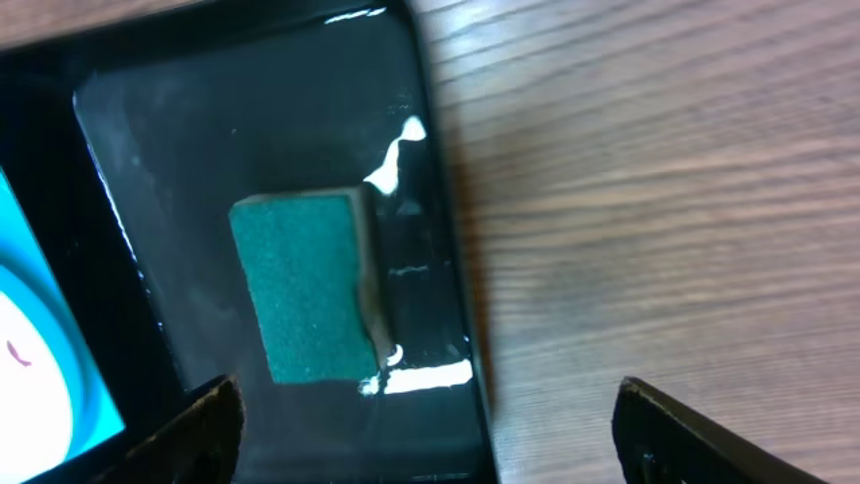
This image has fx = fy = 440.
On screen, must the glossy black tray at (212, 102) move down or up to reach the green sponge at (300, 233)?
Down

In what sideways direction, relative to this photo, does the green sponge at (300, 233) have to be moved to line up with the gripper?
Right

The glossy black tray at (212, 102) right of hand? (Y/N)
N

